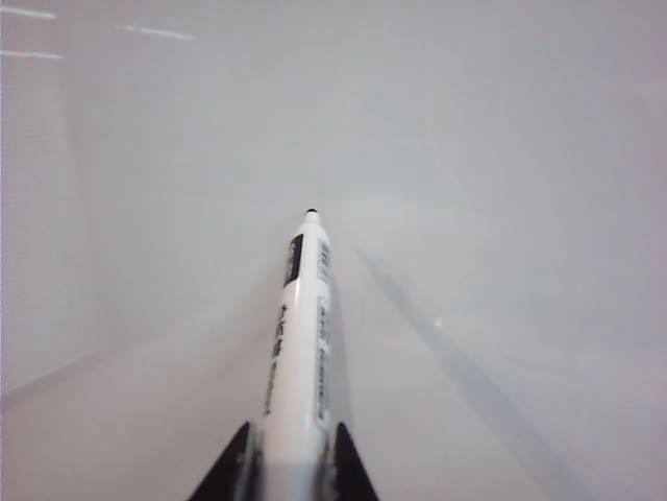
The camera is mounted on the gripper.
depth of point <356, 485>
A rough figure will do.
8 centimeters

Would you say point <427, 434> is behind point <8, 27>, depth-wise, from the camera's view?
Nope

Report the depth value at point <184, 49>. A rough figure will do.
22 centimeters

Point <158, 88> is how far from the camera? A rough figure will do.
23 centimeters

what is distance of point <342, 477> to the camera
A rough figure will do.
8 centimeters

